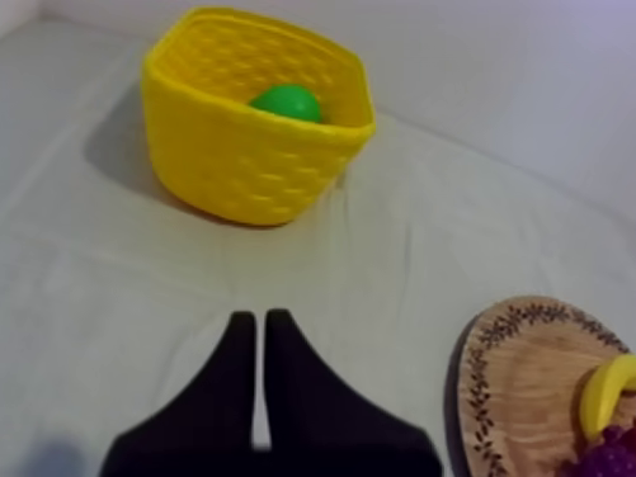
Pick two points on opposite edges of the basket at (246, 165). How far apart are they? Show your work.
Actual span ≈ 18.3 cm
Opposite edges: (142, 87), (360, 151)
Apparent span = √((360 - 142)² + (151 - 87)²) = 227 px
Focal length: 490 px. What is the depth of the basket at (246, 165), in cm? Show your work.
Distance from the camera = focal length · actual span / apparent span = 490 · 18.3 / 227 = 39.5 cm
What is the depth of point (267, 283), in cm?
40.1
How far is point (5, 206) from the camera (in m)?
0.389
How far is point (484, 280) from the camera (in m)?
0.477
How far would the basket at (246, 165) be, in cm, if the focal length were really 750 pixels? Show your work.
Distance from the camera = focal length · actual span / apparent span = 750 · 18.3 / 227 = 60.5 cm
